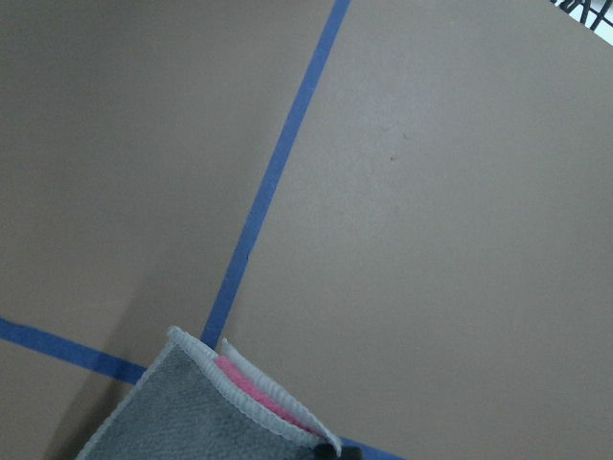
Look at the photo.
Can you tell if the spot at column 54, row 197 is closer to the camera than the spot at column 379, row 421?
yes
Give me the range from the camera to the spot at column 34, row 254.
23.6 centimeters
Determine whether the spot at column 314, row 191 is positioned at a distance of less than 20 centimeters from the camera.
no
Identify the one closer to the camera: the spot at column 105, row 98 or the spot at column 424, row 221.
the spot at column 105, row 98
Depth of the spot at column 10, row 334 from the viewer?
22.6 centimeters
